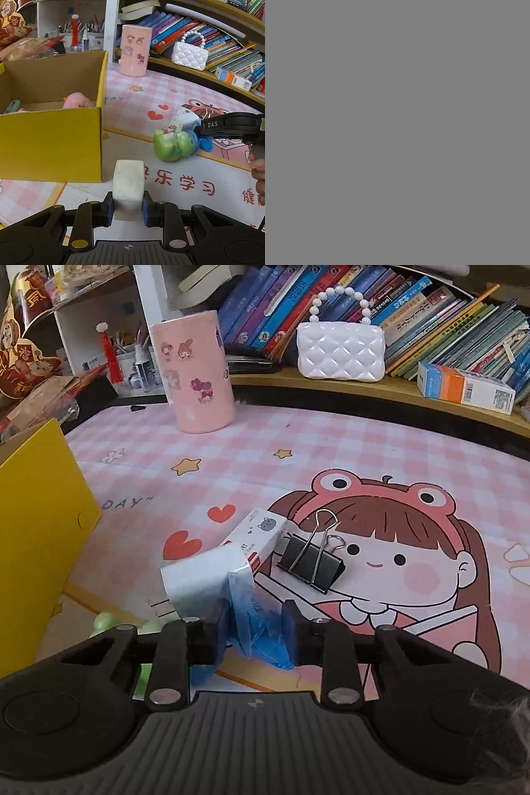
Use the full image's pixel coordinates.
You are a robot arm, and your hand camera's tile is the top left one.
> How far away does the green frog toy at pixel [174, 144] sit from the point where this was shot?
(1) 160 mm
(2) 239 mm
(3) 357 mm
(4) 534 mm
(2) 239 mm
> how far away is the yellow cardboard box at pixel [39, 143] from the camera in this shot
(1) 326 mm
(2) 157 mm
(2) 157 mm
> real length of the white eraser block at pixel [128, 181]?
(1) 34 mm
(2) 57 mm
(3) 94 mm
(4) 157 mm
(2) 57 mm
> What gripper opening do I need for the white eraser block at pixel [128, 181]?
26 mm
